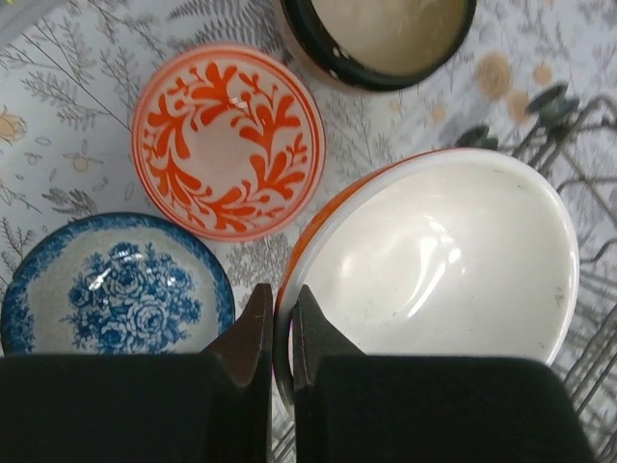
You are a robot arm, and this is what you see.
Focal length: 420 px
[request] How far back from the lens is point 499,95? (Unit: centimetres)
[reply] 37.4 cm
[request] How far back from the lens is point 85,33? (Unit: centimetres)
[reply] 26.3 cm
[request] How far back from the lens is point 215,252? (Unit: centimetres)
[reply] 30.4 cm
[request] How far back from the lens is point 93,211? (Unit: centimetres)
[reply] 27.3 cm
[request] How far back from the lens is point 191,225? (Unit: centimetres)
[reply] 24.1 cm
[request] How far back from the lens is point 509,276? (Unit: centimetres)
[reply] 16.5 cm
